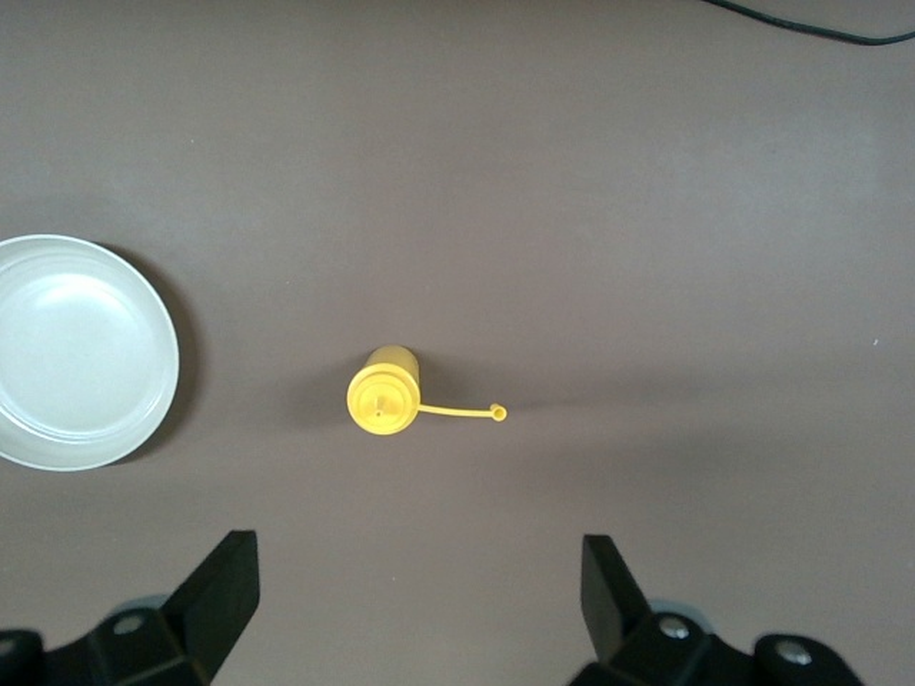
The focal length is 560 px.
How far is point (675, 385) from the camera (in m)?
0.513
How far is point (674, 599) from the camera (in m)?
0.541
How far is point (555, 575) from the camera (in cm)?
53.1
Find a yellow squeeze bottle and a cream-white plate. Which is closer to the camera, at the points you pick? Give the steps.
Yellow squeeze bottle: at (382, 396), depth: about 34.9 cm
Cream-white plate: at (87, 332), depth: about 47.3 cm
Depths: 34.9 < 47.3
Answer: yellow squeeze bottle
